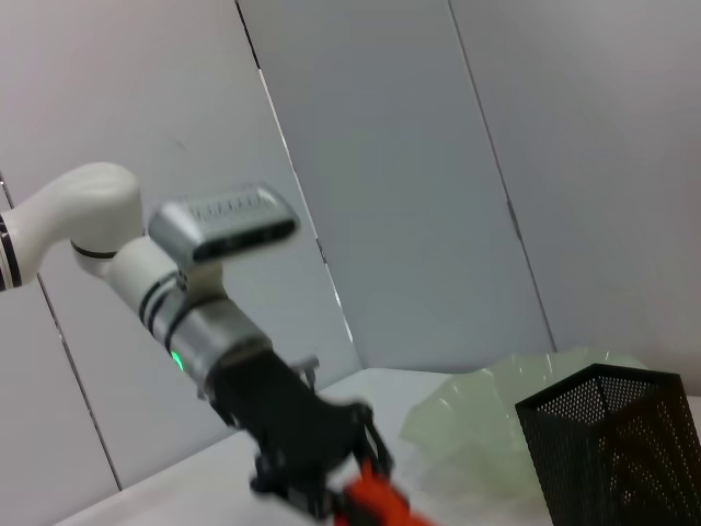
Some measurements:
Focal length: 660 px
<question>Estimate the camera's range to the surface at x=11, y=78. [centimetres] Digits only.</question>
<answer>85.8</answer>
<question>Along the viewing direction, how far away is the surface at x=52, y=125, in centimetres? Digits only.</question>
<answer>88.2</answer>
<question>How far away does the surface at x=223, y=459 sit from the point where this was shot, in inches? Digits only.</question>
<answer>34.6</answer>
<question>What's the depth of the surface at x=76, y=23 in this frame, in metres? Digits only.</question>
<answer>0.905</answer>
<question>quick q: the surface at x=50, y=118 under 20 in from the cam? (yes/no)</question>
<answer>No.</answer>
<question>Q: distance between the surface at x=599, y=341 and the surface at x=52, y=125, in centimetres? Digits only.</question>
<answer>73.6</answer>
